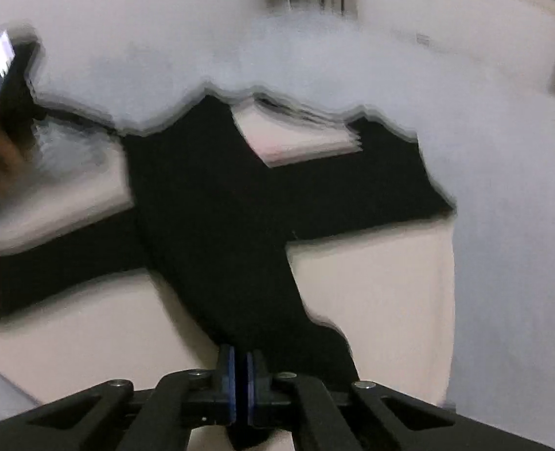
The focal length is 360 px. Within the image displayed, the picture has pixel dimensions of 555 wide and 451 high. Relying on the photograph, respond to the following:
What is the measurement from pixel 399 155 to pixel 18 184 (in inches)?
16.48

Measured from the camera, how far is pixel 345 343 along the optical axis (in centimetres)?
20.0

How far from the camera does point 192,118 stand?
414 mm

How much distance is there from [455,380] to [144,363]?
0.622 ft

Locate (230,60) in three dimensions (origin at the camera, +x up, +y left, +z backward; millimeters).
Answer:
(329, 85, -668)

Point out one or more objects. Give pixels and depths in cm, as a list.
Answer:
- shirt (219, 233): 26.5 cm

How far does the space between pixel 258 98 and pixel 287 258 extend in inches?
11.78

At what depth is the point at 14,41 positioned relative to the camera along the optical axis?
22.9cm

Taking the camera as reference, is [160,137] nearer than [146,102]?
Yes

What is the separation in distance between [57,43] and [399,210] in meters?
1.424

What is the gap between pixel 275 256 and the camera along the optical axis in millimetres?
253

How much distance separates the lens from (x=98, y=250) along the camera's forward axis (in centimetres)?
24.7

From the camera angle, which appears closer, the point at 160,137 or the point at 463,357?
the point at 463,357

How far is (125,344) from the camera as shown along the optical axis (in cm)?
19.2

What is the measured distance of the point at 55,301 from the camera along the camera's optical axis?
209 millimetres

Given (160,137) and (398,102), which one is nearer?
(160,137)

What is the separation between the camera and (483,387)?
19.1cm

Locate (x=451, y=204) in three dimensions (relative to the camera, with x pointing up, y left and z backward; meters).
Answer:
(0.023, -0.163, -0.315)
